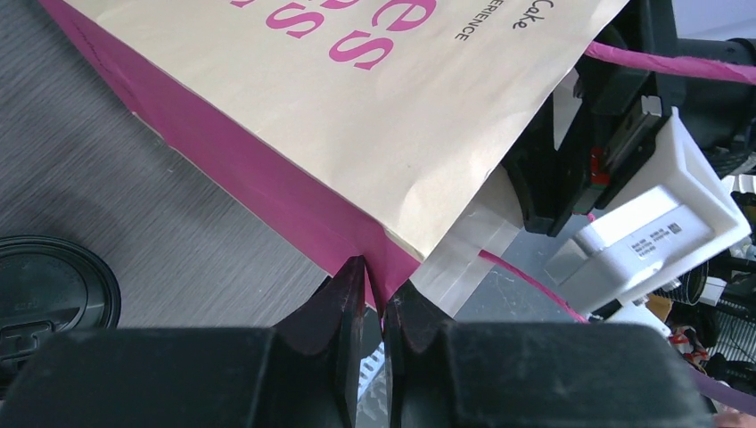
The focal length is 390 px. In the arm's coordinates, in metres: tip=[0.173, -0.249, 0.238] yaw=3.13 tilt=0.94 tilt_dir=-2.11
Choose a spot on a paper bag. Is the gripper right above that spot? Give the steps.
Paper bag: pixel (348, 107)
Spot straight below the gripper: (228, 215)
Offset right in the image ≈ -0.017 m, ignoring height (the point only appears right of the landing spot because of the viewpoint)
Offset up in the image ≈ 0.056 m
Image right, in the arm's axes = (cos(yaw), sin(yaw)) = (cos(3.13), sin(3.13)) = (-1.000, 0.012)
Image up, in the arm's axes = (-sin(yaw), cos(yaw)) = (-0.012, -1.000)
Move = offset right × image right + offset up × image up = -0.017 × (-1.000, 0.012) + 0.056 × (-0.012, -1.000) = (0.016, -0.056) m
Goal = tip + move = (0.173, -0.249) + (0.016, -0.056) = (0.189, -0.305) m
Distance to move = √(0.016² + (-0.056)²) = 0.058 m
Lined up (within 0.02 m)? 0.058 ≥ 0.02, so no
